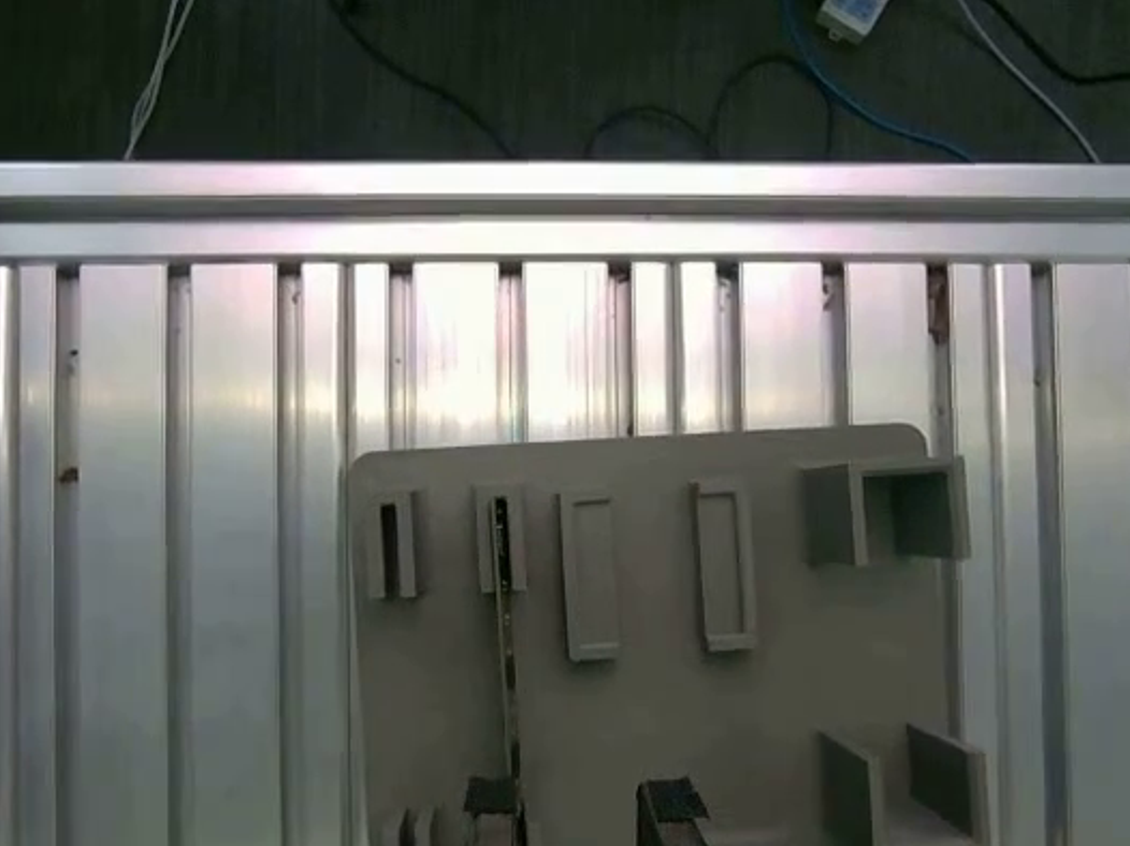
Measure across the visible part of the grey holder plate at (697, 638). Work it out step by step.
Real span ≈ 20.6 cm
Edge pixels: (366, 726), (945, 692)
Apparent span = √((945 − 366)² + (726 − 692)²) = 580 px
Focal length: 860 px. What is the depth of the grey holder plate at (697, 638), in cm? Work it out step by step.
Depth = focal length × real span / apparent span = 860 × 20.6 / 580 = 30.5 cm
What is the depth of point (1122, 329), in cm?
31.7
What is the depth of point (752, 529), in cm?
30.1
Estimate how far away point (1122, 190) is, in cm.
31.6
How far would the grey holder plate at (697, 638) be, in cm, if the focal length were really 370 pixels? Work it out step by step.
Depth = focal length × real span / apparent span = 370 × 20.6 / 580 = 13.1 cm
